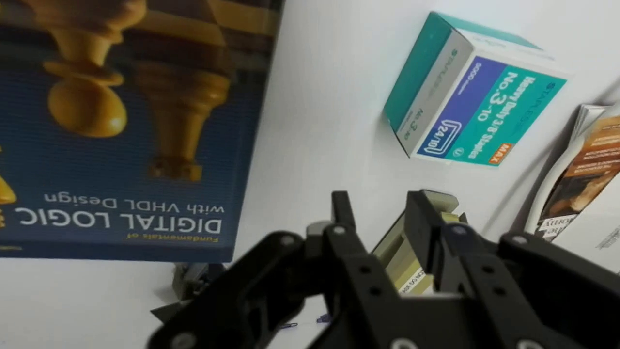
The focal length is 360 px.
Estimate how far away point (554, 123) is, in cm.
30.0
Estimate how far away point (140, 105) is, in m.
0.184
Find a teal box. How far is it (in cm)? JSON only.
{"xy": [485, 103], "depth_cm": 19.8}
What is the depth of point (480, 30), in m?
0.213
